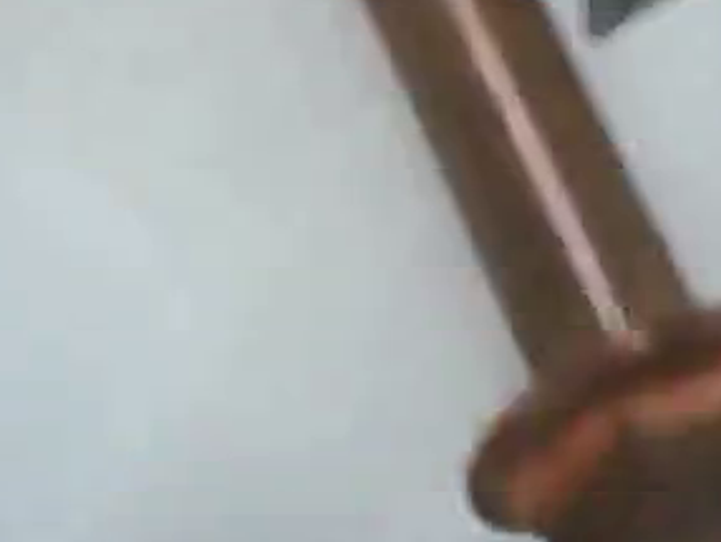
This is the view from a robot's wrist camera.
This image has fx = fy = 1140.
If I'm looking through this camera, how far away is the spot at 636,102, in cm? 15.1 cm.
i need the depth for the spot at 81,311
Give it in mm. 148 mm.
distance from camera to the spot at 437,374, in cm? 16.3 cm.
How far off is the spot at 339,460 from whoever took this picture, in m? 0.166 m.
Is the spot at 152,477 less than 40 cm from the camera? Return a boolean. True
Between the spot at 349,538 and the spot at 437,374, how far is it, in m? 0.029 m.
